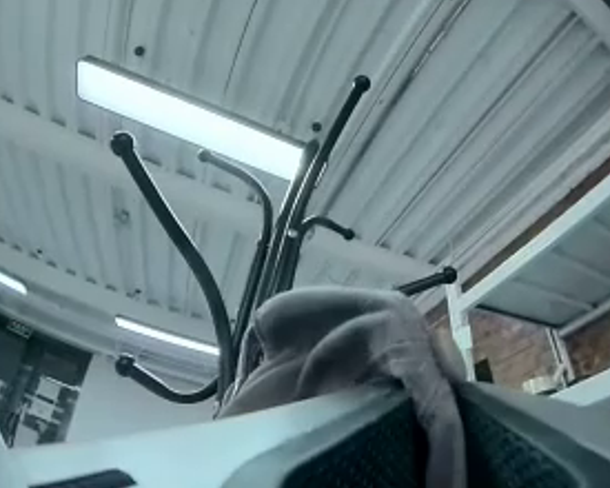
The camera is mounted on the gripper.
Any idea how far the spot at x=125, y=229 is from the spot at x=571, y=196? Give it in m.
That's roughly 3.16 metres.

If I'm looking through this camera, how far away is the spot at x=125, y=229? Give it in m.
The camera is 2.78 metres from the spot at x=125, y=229.

The spot at x=515, y=163 nearer to the lens than the spot at x=464, y=324?
no

Is the spot at x=311, y=149 nearer than 0.2 metres to the camera or not?
no

Out of the spot at x=198, y=94 and the spot at x=571, y=196, which one is the farther away?
The spot at x=198, y=94 is farther.

does the spot at x=191, y=131 exceed 3.5 metres in distance from the camera
no

